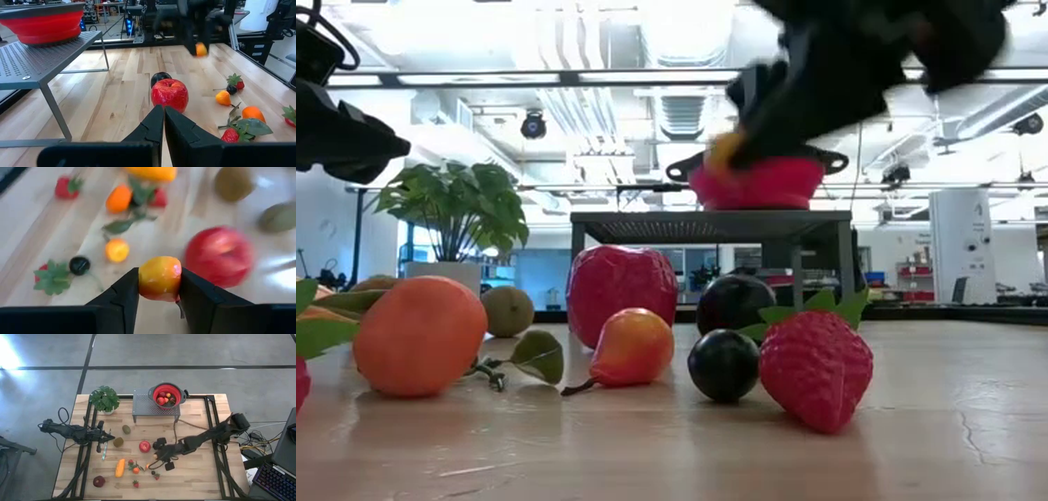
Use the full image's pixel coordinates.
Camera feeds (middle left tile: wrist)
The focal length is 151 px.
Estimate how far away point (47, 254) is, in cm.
19.6
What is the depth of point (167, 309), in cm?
19.3
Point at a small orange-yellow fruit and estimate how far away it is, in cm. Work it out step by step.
Location: (159, 278)
Edge pixels: (158, 300), (161, 256)
Size in pixels = sqrt((161 - 158)^2 + (300 - 256)^2) = 44 px
Physical size ≈ 2.7 cm
Depth = focal length * physical size / size in pixels = 151 * 2.7 / 44 = 9.3 cm
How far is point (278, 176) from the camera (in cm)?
36.5
